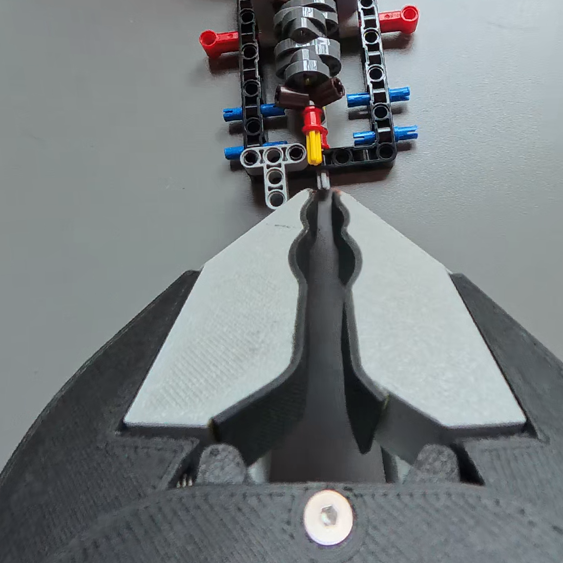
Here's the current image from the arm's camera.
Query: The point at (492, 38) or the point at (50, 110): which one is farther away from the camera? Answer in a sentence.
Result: Depth comparison of the point at (492, 38) and the point at (50, 110): the farther is the point at (50, 110).
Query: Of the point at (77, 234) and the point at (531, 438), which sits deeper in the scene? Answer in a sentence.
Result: Seen from the camera, of the point at (77, 234) and the point at (531, 438) the further one is the point at (77, 234).
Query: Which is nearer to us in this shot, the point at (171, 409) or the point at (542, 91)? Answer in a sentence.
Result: Weighing the point at (171, 409) against the point at (542, 91) for camera distance, the nearer is the point at (171, 409).
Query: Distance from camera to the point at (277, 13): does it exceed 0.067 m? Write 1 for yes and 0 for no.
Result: 1
